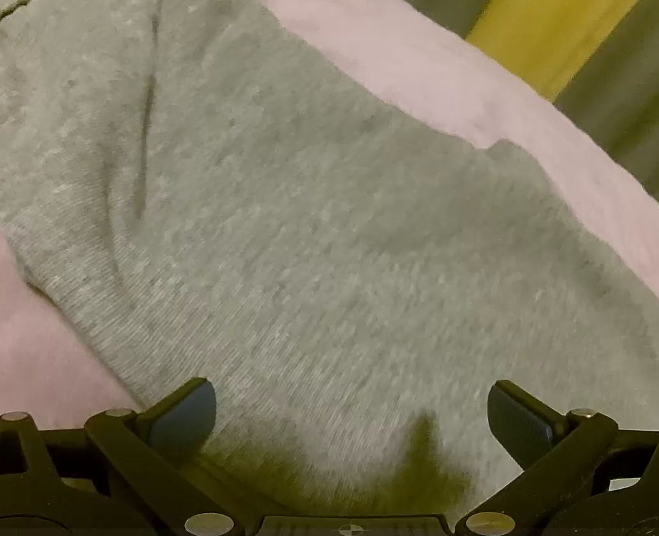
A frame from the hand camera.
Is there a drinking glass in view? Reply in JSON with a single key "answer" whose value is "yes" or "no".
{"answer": "no"}
The spot at pixel <455, 195> and the grey sweatpants located at <252, 206>: which is further from the camera?
the spot at pixel <455, 195>
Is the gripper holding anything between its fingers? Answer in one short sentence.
No, the gripper's fingers are open and nothing is gripped between them.
How far is the spot at pixel <73, 300> from where the picture was taken? Report lengths in m.
approx. 0.134 m
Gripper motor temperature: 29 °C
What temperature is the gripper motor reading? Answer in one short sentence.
The gripper motor temperature reads 29 °C.
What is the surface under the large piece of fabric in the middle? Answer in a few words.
A soft pink cloth surface
